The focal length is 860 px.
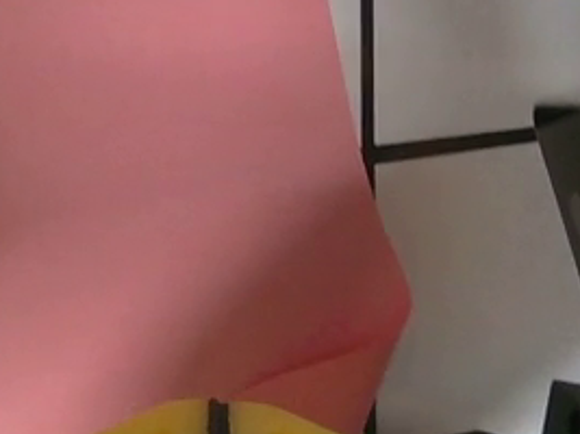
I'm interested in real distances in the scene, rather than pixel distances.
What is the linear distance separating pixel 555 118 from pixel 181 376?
0.075 meters

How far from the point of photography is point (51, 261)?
12.6 cm

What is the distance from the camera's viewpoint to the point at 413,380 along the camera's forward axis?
0.627 ft

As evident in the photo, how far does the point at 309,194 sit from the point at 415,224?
0.033 metres

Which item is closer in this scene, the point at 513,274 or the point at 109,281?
the point at 109,281

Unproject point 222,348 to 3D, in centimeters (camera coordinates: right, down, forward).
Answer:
(-1.2, 2.3, 15.2)

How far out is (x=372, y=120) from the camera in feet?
0.564

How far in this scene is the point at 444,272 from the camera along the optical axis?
0.194m

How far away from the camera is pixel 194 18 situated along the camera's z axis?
138 mm

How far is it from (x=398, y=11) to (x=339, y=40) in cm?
1.9

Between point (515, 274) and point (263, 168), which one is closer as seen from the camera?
point (263, 168)

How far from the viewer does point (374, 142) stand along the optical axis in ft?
0.568

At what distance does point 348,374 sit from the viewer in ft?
0.569

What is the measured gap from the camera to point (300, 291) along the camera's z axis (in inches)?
6.44

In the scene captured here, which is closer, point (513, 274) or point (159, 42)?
point (159, 42)

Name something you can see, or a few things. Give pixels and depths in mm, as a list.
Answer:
- paper (57, 107): 123 mm

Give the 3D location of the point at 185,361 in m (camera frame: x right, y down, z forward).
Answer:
(-0.018, 0.024, 0.146)

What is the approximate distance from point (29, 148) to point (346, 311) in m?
0.077
